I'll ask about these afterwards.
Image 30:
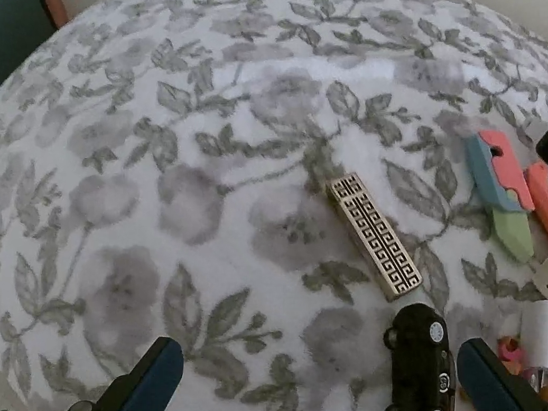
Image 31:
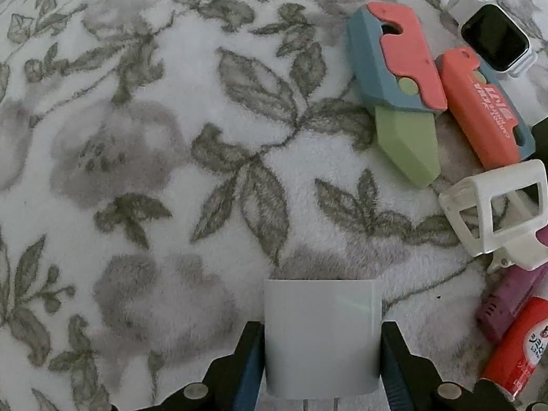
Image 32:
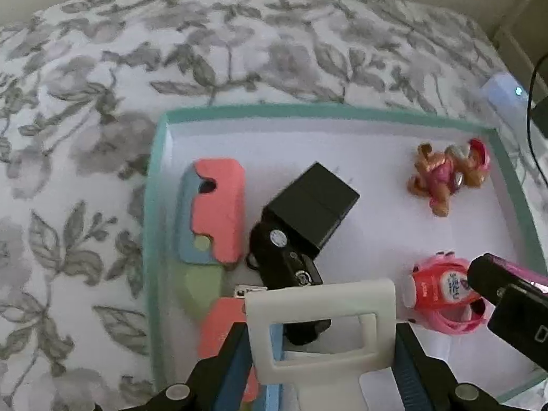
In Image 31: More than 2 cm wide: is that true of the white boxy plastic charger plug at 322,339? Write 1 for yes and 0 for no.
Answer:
1
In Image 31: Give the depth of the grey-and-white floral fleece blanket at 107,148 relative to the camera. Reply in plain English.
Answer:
Roughly 12.4 cm.
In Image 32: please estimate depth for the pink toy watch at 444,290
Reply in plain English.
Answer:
The camera is 18.8 cm from the pink toy watch at 444,290.
